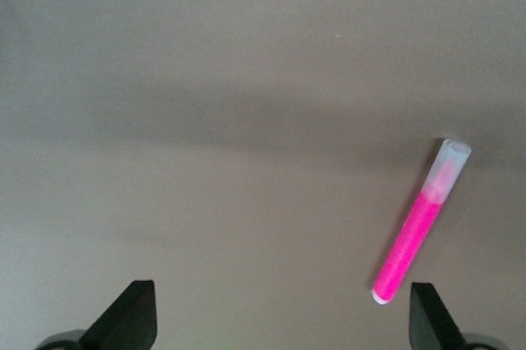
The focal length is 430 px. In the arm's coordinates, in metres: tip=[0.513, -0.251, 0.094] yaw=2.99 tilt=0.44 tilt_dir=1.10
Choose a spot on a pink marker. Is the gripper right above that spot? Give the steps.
Pink marker: at (454, 154)
Spot straight below the gripper: (317, 161)
Gap right in the image ≈ 0.077 m
Gap up in the image ≈ 0.013 m
Image right, in the arm's axes = (cos(yaw), sin(yaw)) = (cos(2.99), sin(2.99)) = (-0.989, 0.151)
Image up, in the arm's axes = (-sin(yaw), cos(yaw)) = (-0.151, -0.989)
Move = gap right × image right + gap up × image up = 0.077 × (-0.989, 0.151) + 0.013 × (-0.151, -0.989) = (-0.078, -0.001) m
Target = tip + move = (0.513, -0.251) + (-0.078, -0.001) = (0.435, -0.252) m
Length of the move = √((-0.078)² + (-0.001)²) = 0.078 m
Lined up (within 0.02 m)? 0.078 ≥ 0.02, so no
